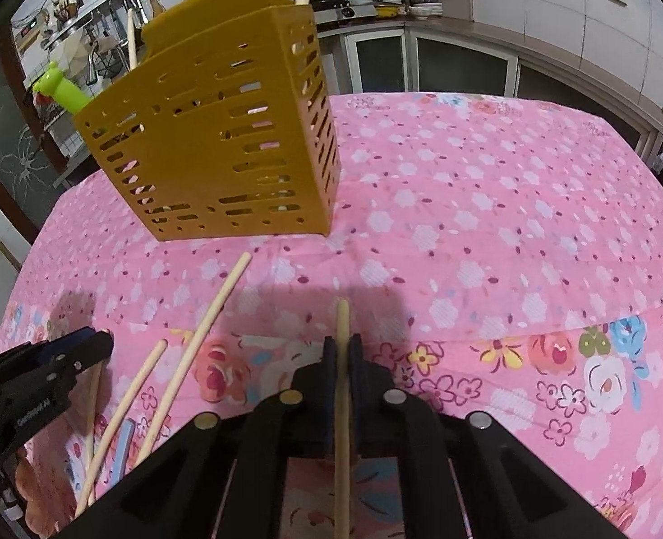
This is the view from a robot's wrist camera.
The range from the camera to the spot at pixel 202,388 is 12.6 centimetres.
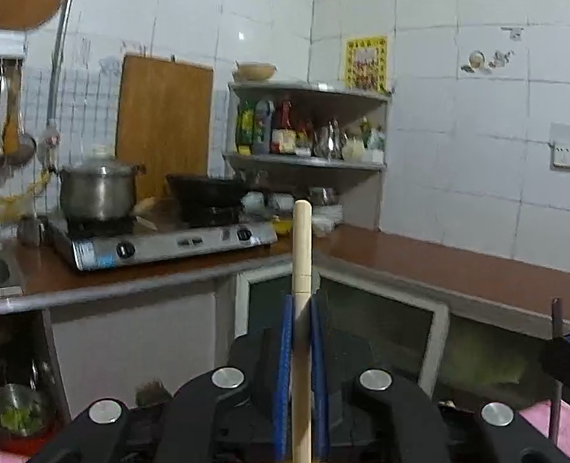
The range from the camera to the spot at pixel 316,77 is 204.0 centimetres.
